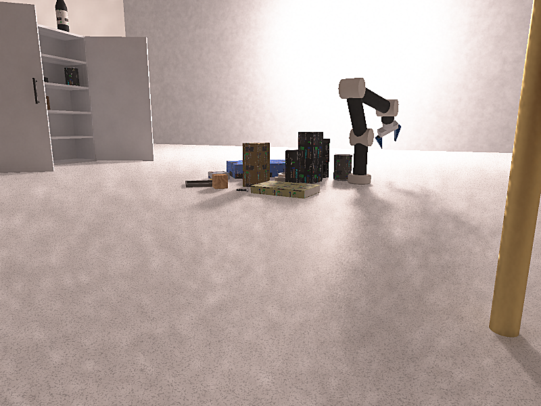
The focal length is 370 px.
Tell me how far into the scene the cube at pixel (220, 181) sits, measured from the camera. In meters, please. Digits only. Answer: 1.31
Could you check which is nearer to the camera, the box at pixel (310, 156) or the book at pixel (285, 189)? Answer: book
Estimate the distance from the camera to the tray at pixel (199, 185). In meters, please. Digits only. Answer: 1.35
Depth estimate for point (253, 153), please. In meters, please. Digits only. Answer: 1.32
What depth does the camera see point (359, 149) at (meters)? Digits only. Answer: 1.41
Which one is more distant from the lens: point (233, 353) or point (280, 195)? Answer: point (280, 195)
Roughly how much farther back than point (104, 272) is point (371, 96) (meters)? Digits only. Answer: 0.80
